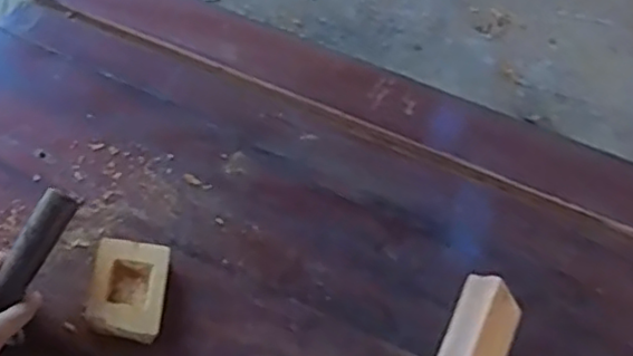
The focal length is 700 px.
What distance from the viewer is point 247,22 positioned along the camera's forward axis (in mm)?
860

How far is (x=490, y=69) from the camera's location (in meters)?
1.166

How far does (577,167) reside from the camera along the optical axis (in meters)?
0.856

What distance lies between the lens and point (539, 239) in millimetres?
763

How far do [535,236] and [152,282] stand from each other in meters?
0.390

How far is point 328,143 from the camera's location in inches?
31.09

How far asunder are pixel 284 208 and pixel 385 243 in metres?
0.106

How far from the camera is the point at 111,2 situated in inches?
32.46

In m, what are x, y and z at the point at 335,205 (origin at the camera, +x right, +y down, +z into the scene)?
(0.015, 0.028, 0.746)

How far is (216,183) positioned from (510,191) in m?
0.316

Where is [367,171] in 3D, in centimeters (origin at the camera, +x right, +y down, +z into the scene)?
(5.0, -0.9, 77.7)

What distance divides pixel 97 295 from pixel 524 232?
1.411 feet

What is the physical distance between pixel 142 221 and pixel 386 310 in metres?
0.248

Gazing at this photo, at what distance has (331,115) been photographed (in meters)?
0.813

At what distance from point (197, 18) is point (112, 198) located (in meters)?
0.274

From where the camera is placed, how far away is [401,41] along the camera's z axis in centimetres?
114.4

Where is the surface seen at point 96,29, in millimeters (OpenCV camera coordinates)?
(-266, -179, 802)

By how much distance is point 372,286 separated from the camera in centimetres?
70.6
